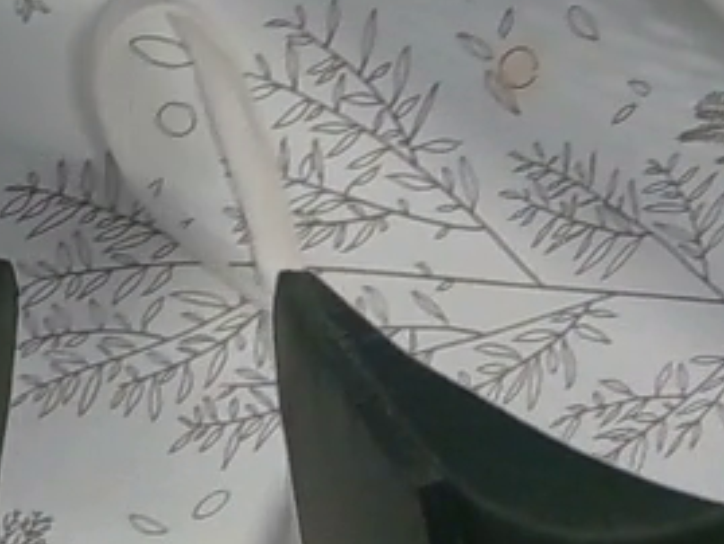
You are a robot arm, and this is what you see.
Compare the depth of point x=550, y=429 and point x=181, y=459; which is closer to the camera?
point x=181, y=459
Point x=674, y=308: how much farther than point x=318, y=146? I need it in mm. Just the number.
44
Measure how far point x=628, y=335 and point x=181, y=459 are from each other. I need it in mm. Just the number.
92
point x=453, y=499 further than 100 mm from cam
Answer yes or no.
no
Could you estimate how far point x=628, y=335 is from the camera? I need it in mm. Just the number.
223
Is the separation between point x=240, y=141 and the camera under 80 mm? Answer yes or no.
no
